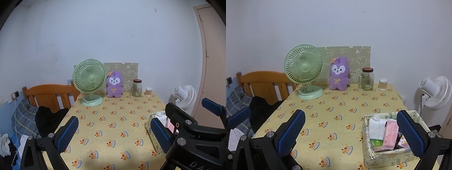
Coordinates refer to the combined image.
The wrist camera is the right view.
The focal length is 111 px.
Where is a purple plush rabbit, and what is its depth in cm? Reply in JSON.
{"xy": [338, 76], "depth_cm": 72.3}
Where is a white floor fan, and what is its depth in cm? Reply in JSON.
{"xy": [434, 93], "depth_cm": 65.2}
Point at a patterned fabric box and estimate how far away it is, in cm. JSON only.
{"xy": [389, 155], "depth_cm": 20.5}
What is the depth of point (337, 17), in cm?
68.6
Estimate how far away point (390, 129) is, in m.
0.290
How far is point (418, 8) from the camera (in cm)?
62.2
